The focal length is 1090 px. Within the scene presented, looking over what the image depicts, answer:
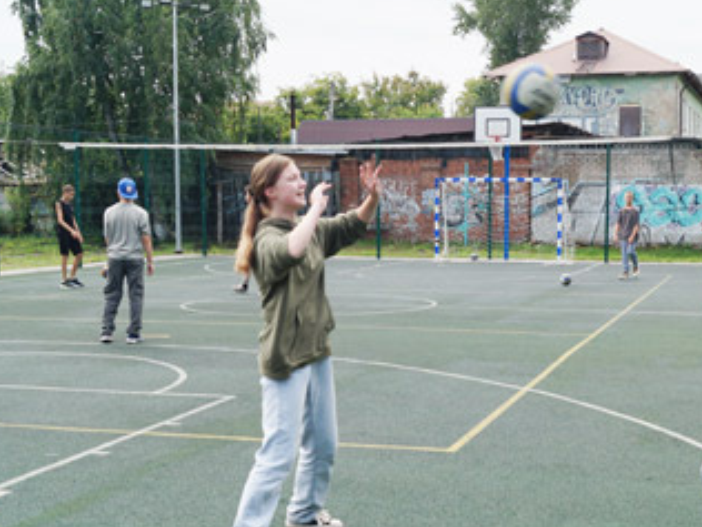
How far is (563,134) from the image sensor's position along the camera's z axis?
39.3 meters

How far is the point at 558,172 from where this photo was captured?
33293 millimetres

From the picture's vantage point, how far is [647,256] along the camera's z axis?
31011 millimetres

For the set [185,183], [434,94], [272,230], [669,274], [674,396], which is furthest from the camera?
[434,94]

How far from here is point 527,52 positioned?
66.4 metres

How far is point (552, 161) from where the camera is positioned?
33.3m

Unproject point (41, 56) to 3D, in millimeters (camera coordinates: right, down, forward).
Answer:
(-9794, -6540, 36619)

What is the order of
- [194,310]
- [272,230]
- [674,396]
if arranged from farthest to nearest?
[194,310] > [674,396] > [272,230]

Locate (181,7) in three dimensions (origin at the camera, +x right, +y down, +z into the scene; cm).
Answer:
(-559, -849, 3788)

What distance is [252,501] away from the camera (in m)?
4.86

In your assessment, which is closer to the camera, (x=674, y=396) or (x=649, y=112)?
(x=674, y=396)

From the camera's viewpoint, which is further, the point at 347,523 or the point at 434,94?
the point at 434,94

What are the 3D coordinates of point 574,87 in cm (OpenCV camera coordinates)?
(1058, -833, 5130)

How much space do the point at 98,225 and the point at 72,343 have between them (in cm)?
1952

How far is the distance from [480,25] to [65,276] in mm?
49920

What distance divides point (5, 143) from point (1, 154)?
117 centimetres

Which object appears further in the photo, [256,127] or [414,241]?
[256,127]

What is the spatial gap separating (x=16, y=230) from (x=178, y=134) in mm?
5963

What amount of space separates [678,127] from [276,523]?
160 ft

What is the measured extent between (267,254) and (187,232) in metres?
30.1

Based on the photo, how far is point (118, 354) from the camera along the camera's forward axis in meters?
12.2

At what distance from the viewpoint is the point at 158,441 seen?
7773 mm

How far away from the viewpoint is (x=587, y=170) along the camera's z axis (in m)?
33.0
